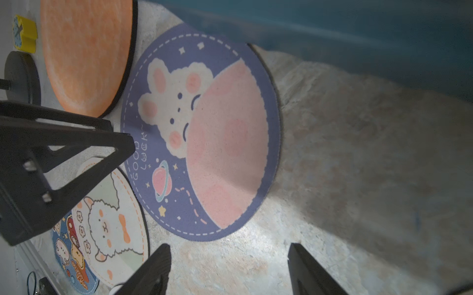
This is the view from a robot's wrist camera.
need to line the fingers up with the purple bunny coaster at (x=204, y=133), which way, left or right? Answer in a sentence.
For alignment with the purple bunny coaster at (x=204, y=133), the direction of travel is left.
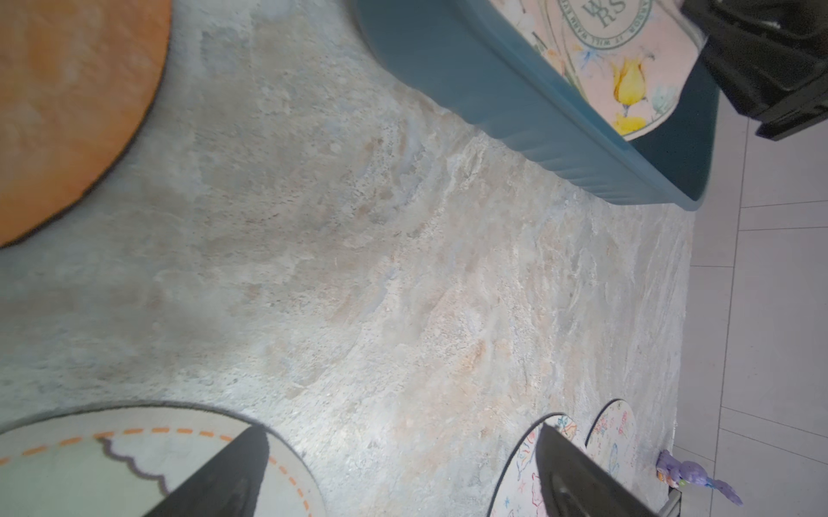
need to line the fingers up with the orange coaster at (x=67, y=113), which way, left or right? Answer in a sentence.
For alignment with the orange coaster at (x=67, y=113), the direction of travel is left.
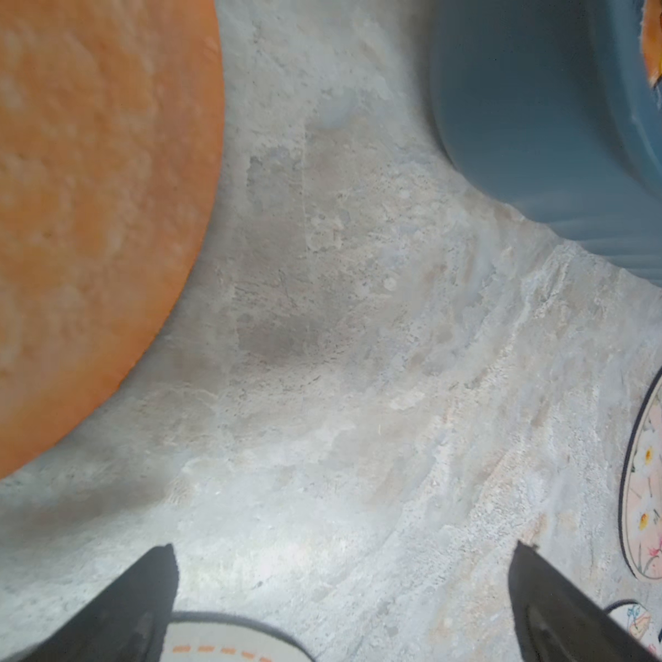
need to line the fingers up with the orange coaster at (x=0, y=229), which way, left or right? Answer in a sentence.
For alignment with the orange coaster at (x=0, y=229), the direction of travel is left.
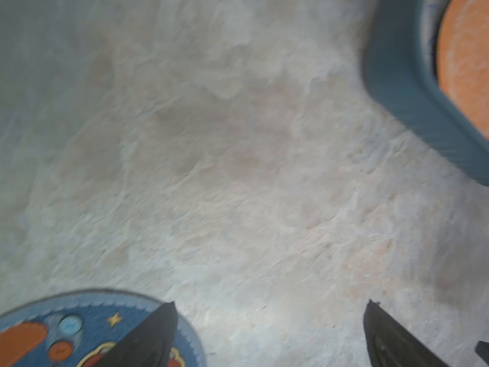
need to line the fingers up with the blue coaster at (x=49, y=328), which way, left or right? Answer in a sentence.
For alignment with the blue coaster at (x=49, y=328), the direction of travel is left.
